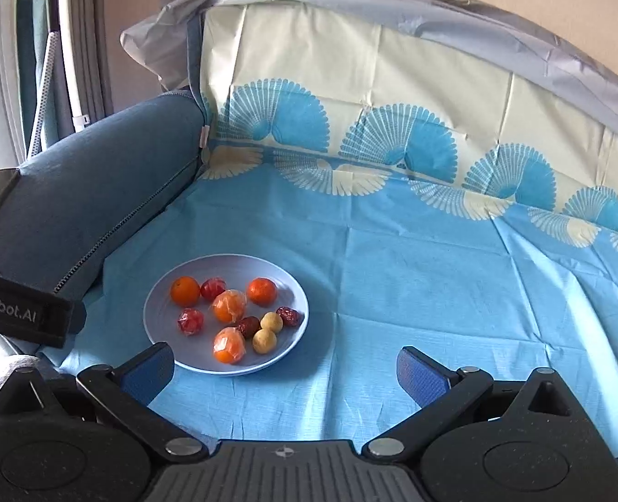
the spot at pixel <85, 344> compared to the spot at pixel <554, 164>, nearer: The spot at pixel <85, 344>
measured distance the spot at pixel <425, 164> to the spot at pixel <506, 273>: 0.314 metres
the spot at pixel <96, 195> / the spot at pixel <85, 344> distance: 0.221 metres
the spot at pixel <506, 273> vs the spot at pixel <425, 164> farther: The spot at pixel <425, 164>
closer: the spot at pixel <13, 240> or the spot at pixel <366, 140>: The spot at pixel <13, 240>
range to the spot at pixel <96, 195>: 0.423 metres
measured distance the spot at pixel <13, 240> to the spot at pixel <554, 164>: 1.027 metres
